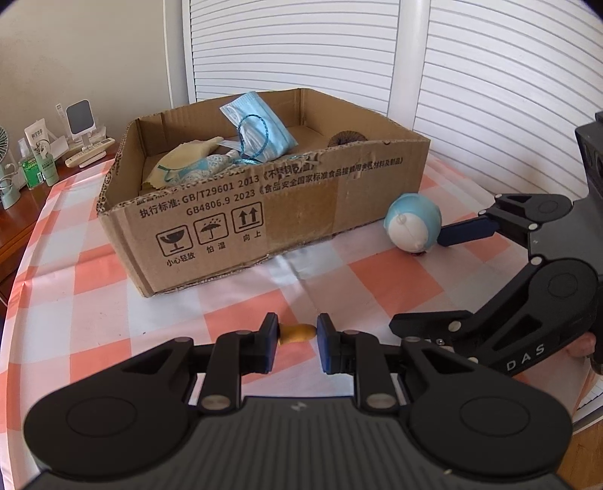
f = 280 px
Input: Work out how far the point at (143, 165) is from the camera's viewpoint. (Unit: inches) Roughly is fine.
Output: Somewhere near 12 inches.
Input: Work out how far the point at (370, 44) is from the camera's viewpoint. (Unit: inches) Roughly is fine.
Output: Somewhere near 16 inches.
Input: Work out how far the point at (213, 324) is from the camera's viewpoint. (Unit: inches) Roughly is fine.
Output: Somewhere near 7 inches.
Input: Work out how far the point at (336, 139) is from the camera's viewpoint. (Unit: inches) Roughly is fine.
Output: Somewhere near 12 inches.
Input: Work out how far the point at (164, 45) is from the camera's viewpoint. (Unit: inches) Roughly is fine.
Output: Somewhere near 26 inches.
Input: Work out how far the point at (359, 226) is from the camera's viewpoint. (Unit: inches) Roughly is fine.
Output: Somewhere near 10 inches.
